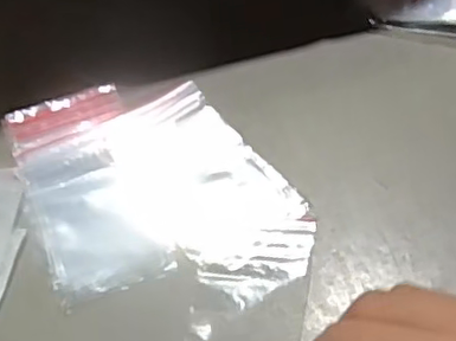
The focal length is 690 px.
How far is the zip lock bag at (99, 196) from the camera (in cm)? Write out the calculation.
Edges: (92, 88), (92, 298)
Actual span ≈ 11.4 cm
Apparent span = 298 − 88 = 210 px
Distance = focal length × actual span / apparent span = 690 × 11.4 / 210 = 37.5 cm
